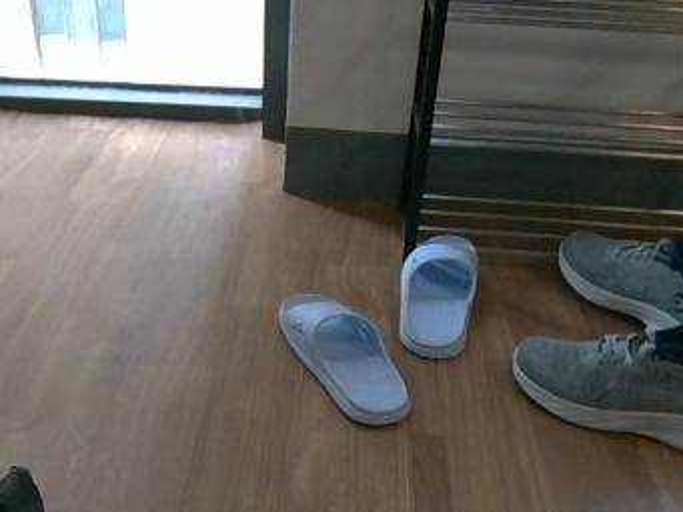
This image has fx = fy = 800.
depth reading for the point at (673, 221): 139.0 cm
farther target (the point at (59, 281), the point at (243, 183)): the point at (243, 183)
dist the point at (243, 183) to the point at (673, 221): 73.4 cm
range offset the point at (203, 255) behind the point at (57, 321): 17.4 cm
